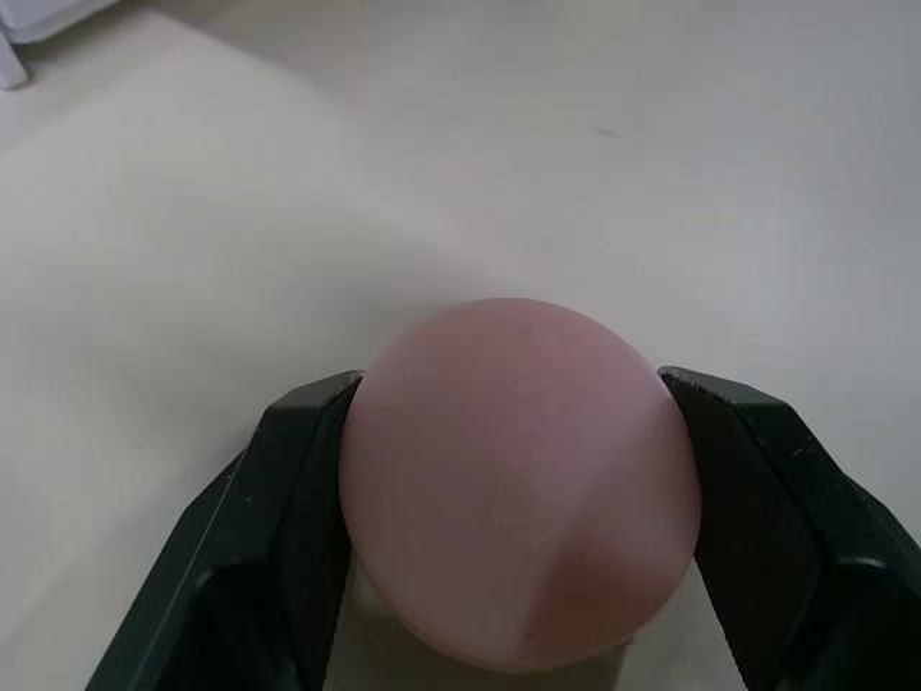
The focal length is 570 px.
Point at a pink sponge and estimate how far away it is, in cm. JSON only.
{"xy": [523, 495], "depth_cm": 7.0}
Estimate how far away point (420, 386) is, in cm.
7.9
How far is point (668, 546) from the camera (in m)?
0.070
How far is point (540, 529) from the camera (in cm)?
6.9
